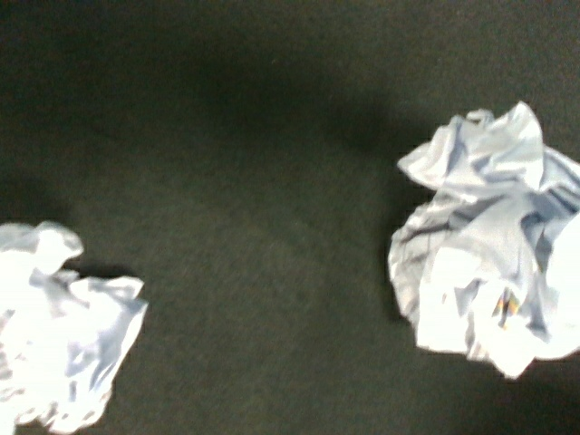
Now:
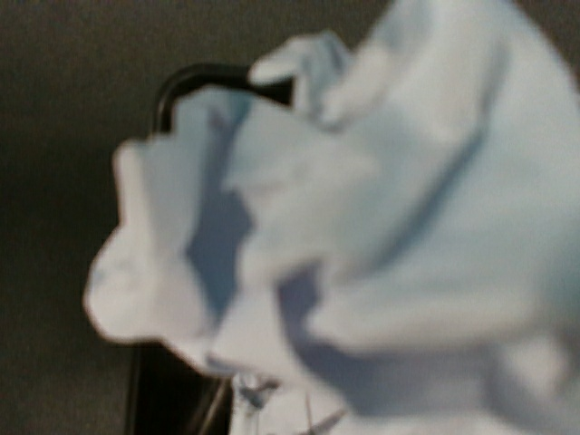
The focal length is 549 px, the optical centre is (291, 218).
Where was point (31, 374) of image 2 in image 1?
out of view
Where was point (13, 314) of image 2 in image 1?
out of view
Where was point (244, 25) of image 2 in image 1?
out of view
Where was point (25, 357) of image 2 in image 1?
out of view
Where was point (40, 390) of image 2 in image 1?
out of view
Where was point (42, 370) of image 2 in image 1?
out of view
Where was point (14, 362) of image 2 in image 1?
out of view
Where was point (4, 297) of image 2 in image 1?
out of view
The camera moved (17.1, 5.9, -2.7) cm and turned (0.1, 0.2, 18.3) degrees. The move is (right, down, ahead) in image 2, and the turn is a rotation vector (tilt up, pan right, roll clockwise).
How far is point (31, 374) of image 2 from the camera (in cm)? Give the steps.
In image 1: out of view, so can't triangulate
Depth by eye ~ 23.4 cm
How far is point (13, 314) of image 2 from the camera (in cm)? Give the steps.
In image 1: out of view, so can't triangulate
Depth by eye ~ 23.4 cm
